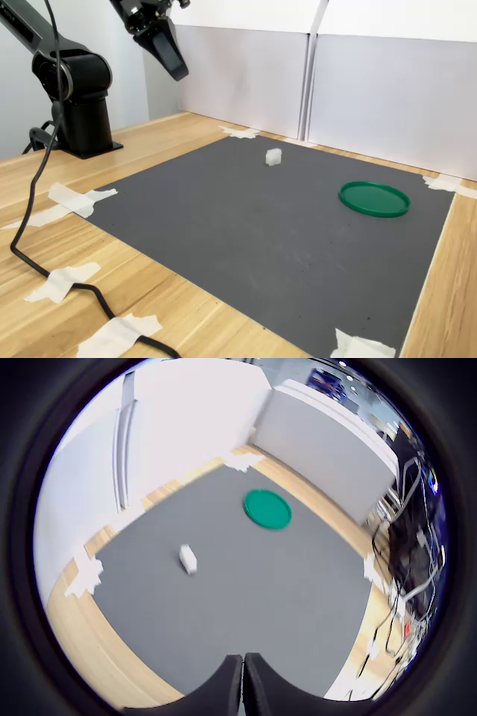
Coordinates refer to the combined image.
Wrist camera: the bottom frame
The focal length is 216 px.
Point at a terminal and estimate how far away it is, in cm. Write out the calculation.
Position in the image: (188, 560)
Opposite edges: (181, 546), (195, 572)
Size in pixels = sqrt((195 - 181)^2 + (572 - 546)^2) = 30 px
Physical size ≈ 3.6 cm
Depth = focal length * physical size / size in pixels = 216 * 3.6 / 30 = 25.9 cm
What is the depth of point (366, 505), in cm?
39.4
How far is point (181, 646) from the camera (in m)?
0.200
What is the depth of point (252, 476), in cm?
40.5
